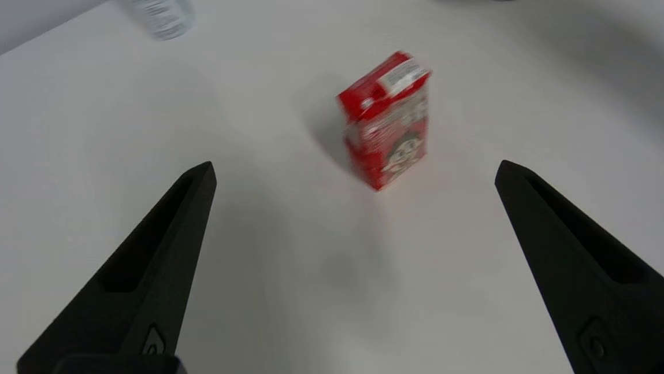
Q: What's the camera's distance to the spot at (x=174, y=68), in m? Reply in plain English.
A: In camera coordinates, the spot at (x=174, y=68) has a depth of 0.36 m.
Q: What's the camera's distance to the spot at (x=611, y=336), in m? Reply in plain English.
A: In camera coordinates, the spot at (x=611, y=336) has a depth of 0.07 m.
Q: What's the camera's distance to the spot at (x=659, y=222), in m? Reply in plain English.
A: In camera coordinates, the spot at (x=659, y=222) has a depth of 0.23 m.
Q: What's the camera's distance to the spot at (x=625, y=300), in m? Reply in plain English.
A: In camera coordinates, the spot at (x=625, y=300) has a depth of 0.07 m.
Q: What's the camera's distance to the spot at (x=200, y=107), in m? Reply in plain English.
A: In camera coordinates, the spot at (x=200, y=107) has a depth of 0.33 m.
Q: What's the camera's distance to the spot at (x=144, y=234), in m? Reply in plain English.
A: In camera coordinates, the spot at (x=144, y=234) has a depth of 0.09 m.
